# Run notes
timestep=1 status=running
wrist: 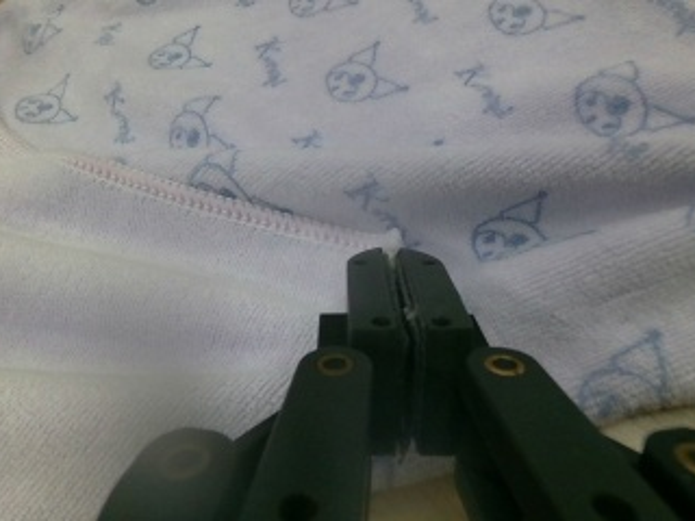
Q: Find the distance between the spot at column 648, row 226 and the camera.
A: 3.8 in
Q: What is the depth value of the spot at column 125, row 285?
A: 5.2 in
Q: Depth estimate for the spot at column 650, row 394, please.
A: 3.3 in
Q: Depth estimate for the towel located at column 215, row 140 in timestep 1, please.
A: 6.2 in
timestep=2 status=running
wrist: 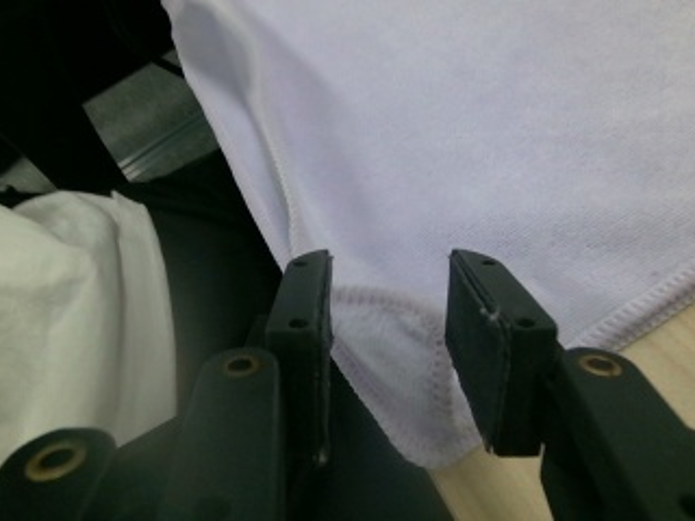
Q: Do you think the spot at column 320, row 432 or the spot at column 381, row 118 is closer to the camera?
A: the spot at column 320, row 432
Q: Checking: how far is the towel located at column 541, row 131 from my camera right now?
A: 7.2 in
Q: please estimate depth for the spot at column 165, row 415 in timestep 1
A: 4.1 in
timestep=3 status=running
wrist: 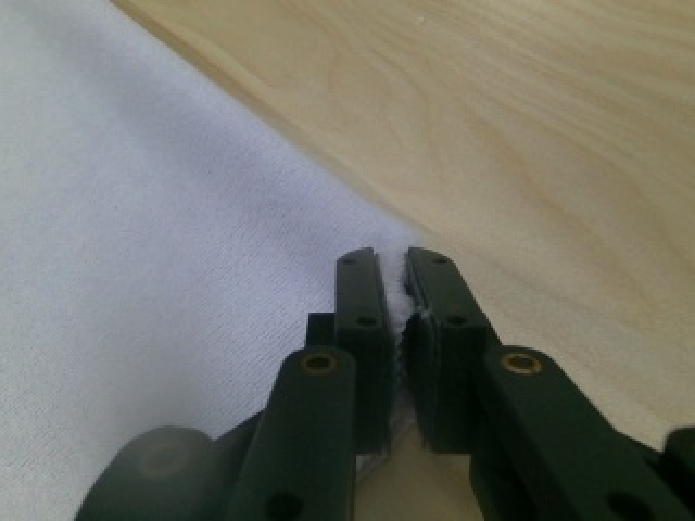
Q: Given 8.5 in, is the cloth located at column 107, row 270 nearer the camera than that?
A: yes
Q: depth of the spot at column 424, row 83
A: 5.6 in
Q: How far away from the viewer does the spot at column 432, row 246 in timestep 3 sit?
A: 4.9 in
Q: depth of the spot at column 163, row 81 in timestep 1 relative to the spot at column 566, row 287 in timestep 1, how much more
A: 3.3 in
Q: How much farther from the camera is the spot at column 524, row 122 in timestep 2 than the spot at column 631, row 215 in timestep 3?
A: 3.0 in
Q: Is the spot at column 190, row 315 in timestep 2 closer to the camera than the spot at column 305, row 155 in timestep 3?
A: no
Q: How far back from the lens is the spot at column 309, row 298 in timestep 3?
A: 4.6 in
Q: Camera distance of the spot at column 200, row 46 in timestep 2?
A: 10.4 in
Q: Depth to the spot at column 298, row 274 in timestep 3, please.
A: 4.8 in
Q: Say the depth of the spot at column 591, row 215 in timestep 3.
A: 4.5 in
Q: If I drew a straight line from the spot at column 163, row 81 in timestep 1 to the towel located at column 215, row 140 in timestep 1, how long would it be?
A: 1.7 in
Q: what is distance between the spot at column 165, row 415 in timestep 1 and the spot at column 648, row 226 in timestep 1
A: 4.3 in
